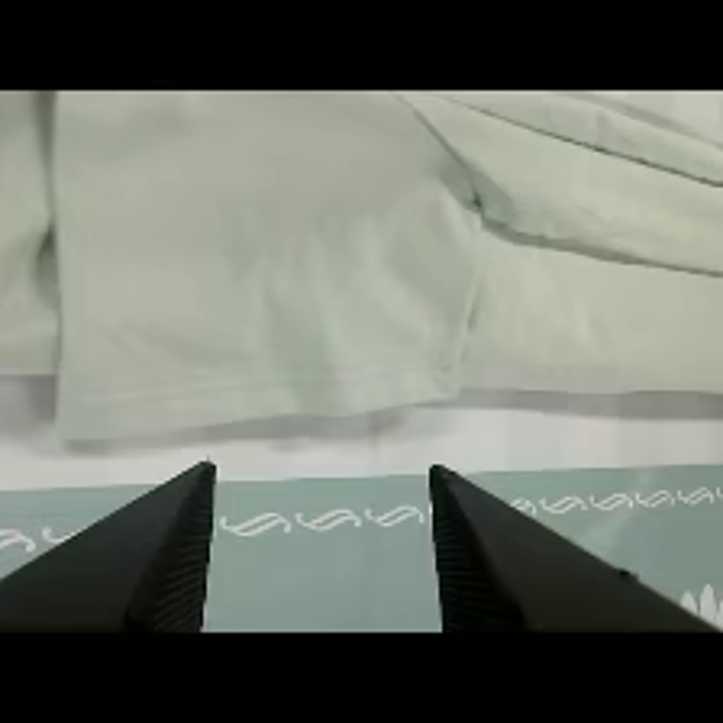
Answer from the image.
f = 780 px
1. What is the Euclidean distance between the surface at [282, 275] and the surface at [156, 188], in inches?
Straight line: 2.5 inches.
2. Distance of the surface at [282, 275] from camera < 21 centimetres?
No
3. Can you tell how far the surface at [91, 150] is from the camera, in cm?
About 29.3 centimetres from the camera.
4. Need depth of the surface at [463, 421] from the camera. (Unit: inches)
It's roughly 14.8 inches from the lens.
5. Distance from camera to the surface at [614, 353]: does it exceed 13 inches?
Yes
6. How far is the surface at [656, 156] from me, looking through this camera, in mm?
The surface at [656, 156] sits about 433 millimetres away.
